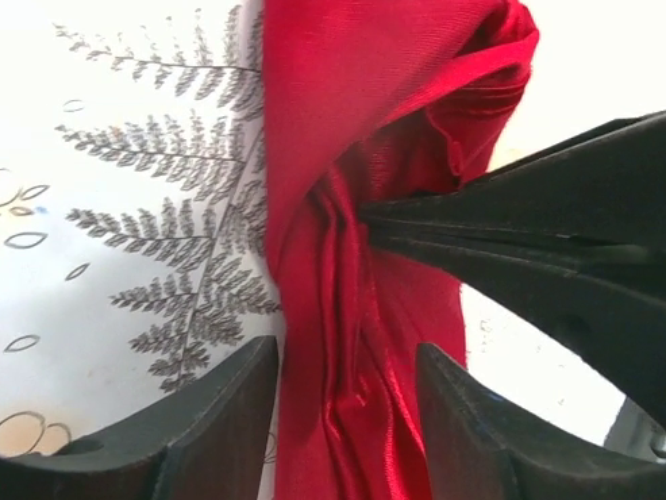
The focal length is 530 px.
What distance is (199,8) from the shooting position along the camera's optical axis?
0.127m

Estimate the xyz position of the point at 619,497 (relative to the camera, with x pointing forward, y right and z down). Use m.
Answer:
(0.041, 0.023, 0.020)

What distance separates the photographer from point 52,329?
114 mm

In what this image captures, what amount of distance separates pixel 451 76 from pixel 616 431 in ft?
1.117

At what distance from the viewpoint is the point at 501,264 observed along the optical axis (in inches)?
4.33

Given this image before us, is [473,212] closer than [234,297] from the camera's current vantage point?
Yes

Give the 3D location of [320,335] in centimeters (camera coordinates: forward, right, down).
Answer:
(14.6, -0.3, 2.4)

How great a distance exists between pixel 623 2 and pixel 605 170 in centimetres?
23.6

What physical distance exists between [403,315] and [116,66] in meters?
0.101

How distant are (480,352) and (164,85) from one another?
168mm

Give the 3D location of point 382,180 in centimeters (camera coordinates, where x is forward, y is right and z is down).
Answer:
(15.4, 1.5, -2.0)

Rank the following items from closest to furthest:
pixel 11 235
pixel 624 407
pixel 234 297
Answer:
1. pixel 11 235
2. pixel 234 297
3. pixel 624 407

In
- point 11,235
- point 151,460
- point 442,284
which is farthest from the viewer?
point 442,284

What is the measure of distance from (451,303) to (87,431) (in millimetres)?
116

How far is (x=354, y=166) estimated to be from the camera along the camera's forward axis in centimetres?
15.0

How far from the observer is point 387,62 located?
0.125 m

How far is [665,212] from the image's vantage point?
0.073 m

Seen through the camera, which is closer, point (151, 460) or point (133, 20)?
point (151, 460)

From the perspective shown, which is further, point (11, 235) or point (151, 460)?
point (11, 235)

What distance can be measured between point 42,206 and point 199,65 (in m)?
0.048

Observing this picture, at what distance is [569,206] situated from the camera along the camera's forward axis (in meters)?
0.093

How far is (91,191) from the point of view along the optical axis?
0.382ft

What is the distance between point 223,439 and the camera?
91 millimetres
